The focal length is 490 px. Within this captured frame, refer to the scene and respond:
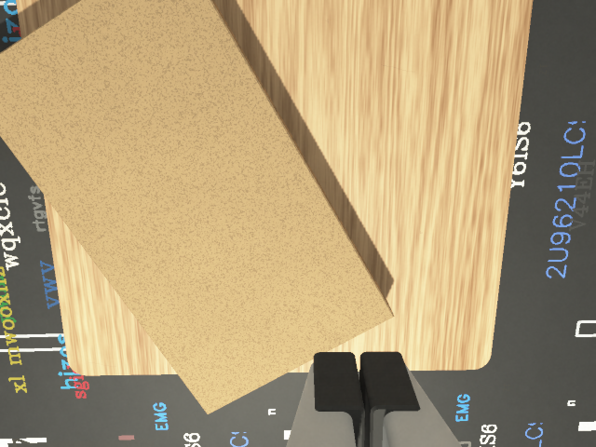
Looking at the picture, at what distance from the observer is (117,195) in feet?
0.90

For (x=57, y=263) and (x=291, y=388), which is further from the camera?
(x=291, y=388)

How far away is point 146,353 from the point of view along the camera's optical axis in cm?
32.9

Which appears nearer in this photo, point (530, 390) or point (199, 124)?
point (199, 124)

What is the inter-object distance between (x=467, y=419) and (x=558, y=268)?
0.409ft

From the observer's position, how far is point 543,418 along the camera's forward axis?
353 mm

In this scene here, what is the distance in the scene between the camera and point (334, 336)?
30.0 centimetres

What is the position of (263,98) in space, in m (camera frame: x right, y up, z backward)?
(-0.019, 0.066, -0.261)

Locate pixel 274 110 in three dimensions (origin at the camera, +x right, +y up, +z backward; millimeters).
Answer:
(-13, 61, -263)

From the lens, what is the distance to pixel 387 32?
0.912 feet

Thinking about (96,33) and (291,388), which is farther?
(291,388)

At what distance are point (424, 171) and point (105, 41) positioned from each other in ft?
0.63

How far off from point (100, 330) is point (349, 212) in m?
0.18

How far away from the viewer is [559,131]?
0.30 m

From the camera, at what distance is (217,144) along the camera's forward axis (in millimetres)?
267

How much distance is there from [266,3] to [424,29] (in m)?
0.09

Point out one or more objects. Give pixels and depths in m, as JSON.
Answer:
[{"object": "box", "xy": [185, 190], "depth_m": 0.273}]

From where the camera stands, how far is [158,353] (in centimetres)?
32.9
